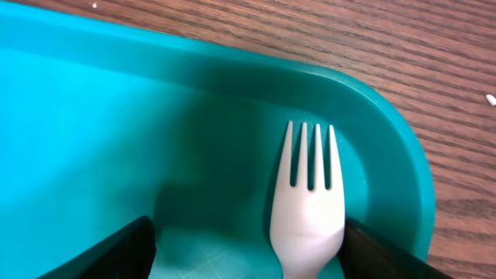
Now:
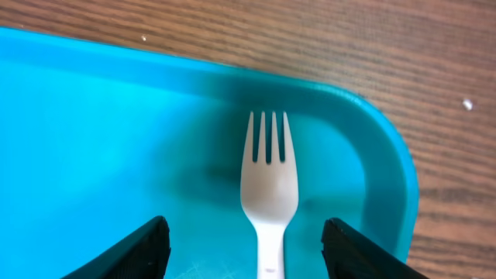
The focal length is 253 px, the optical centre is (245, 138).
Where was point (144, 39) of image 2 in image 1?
[94, 5]
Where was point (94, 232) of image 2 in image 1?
[30, 252]
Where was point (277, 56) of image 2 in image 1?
[264, 33]
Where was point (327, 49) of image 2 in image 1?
[326, 27]
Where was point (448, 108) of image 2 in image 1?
[468, 103]
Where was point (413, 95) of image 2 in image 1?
[428, 86]
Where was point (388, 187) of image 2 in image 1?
[398, 198]
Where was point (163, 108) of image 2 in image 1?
[119, 96]
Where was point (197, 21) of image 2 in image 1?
out of view
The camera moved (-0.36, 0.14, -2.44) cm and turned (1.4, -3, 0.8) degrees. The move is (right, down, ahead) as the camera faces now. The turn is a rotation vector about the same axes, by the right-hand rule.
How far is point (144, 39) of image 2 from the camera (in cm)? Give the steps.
In image 1: (94, 5)
Lens distortion: small
Corrected for the turn = (94, 5) rotated by (-1.4, 3, -0.8) degrees = (111, 18)
Parallax in x = 111 − 144 = -33 px
Pixels from centre = 111 − 245 = -134 px
Depth = (focal length × move right − pixels from centre × move ahead) / parallax = (253 × (-0.36) − (-134) × (-2.44)) / (-33) = (-91.08 − 326.96) / (-33) = -418.04 / (-33) = 12.7 cm
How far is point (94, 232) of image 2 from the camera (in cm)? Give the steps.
In image 1: (30, 252)
Lens distortion: small
Corrected for the turn = (30, 252) rotated by (-1.4, 3, -0.8) degrees = (51, 257)
Parallax in x = 51 − 94 = -43 px
Pixels from centre = 51 − 245 = -194 px
Depth = (focal length × move right − pixels from centre × move ahead) / parallax = (253 × (-0.36) − (-194) × (-2.44)) / (-43) = (-91.08 − 473.36) / (-43) = -564.44 / (-43) = 13.1 cm
